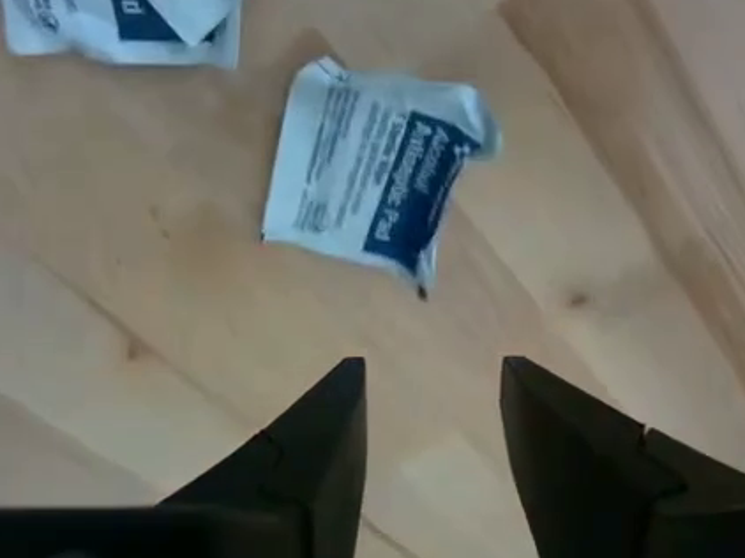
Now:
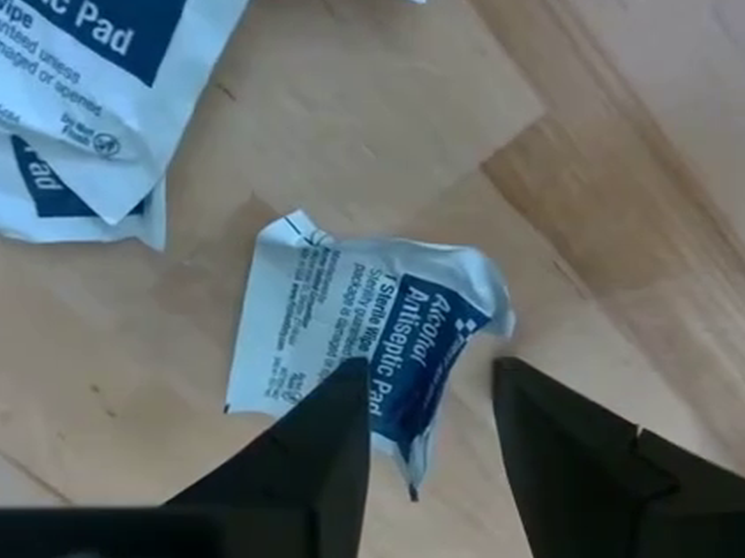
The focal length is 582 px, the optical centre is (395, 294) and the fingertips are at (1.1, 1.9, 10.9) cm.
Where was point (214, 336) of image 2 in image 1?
[261, 159]
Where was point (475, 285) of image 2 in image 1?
[469, 115]
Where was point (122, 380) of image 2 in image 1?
[177, 202]
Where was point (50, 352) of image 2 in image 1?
[114, 172]
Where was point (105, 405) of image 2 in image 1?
[160, 225]
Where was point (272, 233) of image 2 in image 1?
[306, 75]
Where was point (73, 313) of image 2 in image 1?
[138, 133]
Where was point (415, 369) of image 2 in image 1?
[419, 198]
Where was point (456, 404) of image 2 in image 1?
[457, 214]
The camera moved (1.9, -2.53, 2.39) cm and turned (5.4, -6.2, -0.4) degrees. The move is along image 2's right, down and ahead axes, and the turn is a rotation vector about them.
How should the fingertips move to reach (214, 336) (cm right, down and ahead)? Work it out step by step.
In image 1: (261, 159)
Lens distortion: small
Without the rotation = (261, 159) rotated by (-5.4, 6.2, 0.4) degrees = (328, 217)
Shift in y = 217 - 336 = -119 px
Pixels from centre = 217 - 294 = -77 px
Depth = (focal length * move down - pixels from centre * move ahead) / shift = (582 * (-2.53) - (-77) * 2.39) / (-119) = (-1472.46 - (-184.03)) / (-119) = -1288.43 / (-119) = 10.8 cm
Right of the camera = (x - centre x) * depth / focal length = (214 - 395) * 10.8 / 582 = -3.4 cm
Down from the camera = (y - centre y) * depth / focal length = (336 - 294) * 10.8 / 582 = 0.8 cm
Offset = (right, down, depth) - fingertips = (-3.4, 0.8, 10.8) - (1.1, 1.9, 10.9) = (-4.5, -1.1, -0.1) cm
Between the fingers? maybe
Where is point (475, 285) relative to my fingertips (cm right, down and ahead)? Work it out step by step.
In image 1: (469, 115)
Lens distortion: small
Without the rotation = (469, 115) rotated by (-5.4, 6.2, 0.4) degrees = (533, 171)
Shift in y = 171 - 285 = -114 px
Pixels from centre = 171 - 294 = -123 px
Depth = (focal length * move down - pixels from centre * move ahead) / shift = (582 * (-2.53) - (-123) * 2.39) / (-114) = (-1472.46 - (-293.97)) / (-114) = -1178.49 / (-114) = 10.3 cm
Right of the camera = (x - centre x) * depth / focal length = (475 - 395) * 10.3 / 582 = 1.4 cm
Down from the camera = (y - centre y) * depth / focal length = (285 - 294) * 10.3 / 582 = -0.2 cm
Offset = (right, down, depth) - fingertips = (1.4, -0.2, 10.3) - (1.1, 1.9, 10.9) = (0.3, -2.1, -0.6) cm
Between the fingers? no
